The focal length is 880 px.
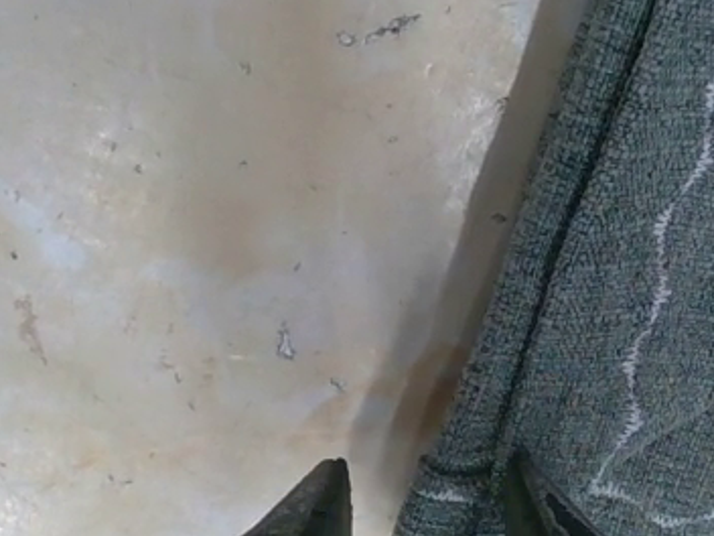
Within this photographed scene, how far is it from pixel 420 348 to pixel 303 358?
0.065ft

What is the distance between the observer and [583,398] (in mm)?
147

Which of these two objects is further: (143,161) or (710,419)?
(710,419)

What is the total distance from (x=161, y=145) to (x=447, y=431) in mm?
66

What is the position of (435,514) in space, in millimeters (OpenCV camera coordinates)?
(14, 45, 156)

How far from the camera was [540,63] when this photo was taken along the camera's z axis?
129 mm

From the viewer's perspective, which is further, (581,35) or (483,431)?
(483,431)

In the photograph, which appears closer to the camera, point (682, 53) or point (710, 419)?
point (682, 53)

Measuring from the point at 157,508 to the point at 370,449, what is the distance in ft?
0.129

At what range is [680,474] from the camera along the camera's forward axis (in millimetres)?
156

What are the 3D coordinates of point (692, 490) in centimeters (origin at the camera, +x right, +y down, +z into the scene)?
(6.4, 4.2, 15.7)

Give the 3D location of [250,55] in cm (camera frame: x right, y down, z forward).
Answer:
(-1.4, -2.9, 12.6)

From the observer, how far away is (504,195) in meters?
0.138

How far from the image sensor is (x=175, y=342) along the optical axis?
144 millimetres

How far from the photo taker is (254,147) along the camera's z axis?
131 millimetres

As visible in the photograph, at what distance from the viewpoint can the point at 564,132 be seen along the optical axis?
12.9 cm

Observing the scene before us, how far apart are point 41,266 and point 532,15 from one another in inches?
3.18

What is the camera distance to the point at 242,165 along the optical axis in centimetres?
13.2

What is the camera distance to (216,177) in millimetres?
133

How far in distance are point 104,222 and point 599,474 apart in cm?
9.4

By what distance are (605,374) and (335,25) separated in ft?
0.233
